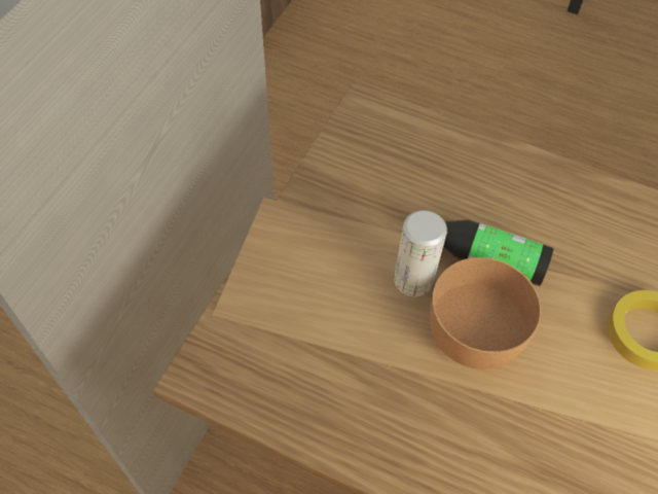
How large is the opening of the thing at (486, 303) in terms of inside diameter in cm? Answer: 13.3
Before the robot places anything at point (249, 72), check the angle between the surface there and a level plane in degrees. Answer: 90
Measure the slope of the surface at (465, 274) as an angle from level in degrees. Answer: 85
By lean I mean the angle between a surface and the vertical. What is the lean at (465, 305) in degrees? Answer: 90
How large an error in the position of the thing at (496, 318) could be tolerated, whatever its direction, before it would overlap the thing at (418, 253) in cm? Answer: 1.1
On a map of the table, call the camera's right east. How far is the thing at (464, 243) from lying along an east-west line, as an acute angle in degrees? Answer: 22
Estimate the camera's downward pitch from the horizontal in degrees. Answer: 57
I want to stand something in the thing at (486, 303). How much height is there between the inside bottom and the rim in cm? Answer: 5.8
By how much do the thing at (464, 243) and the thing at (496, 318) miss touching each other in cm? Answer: 1.0
